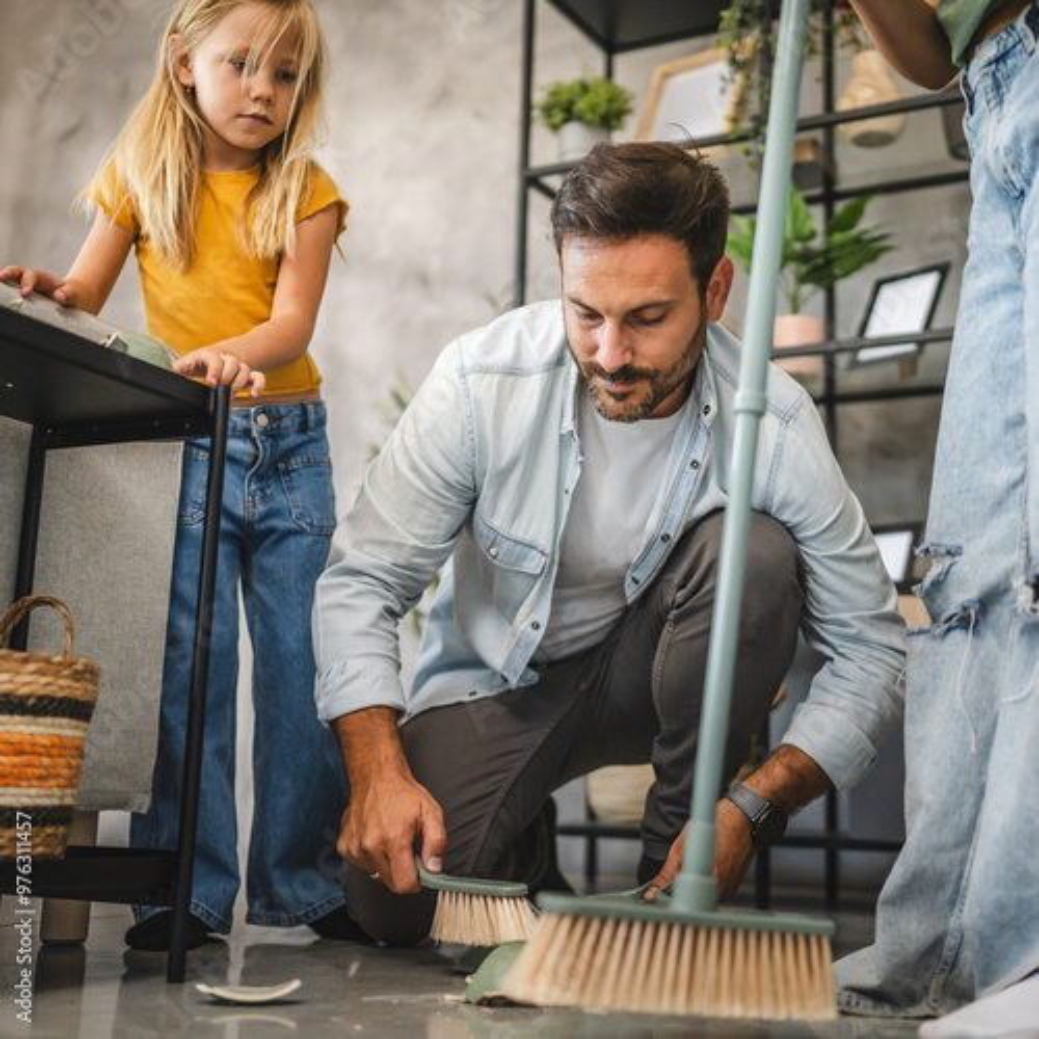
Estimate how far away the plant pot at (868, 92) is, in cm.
208.4
